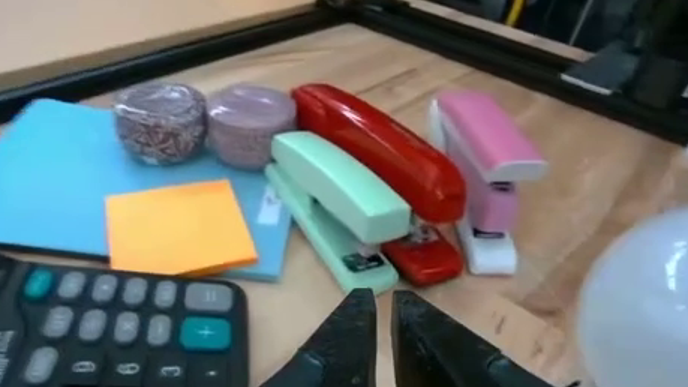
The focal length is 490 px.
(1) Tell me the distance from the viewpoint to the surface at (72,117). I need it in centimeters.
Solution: 35.7
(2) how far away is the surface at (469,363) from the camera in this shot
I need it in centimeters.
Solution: 6.8
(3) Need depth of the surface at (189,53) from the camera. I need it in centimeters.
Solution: 48.3
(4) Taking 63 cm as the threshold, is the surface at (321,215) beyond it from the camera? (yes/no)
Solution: No
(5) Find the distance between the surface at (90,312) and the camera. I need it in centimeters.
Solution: 20.1
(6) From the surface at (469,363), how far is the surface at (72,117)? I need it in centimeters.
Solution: 37.2
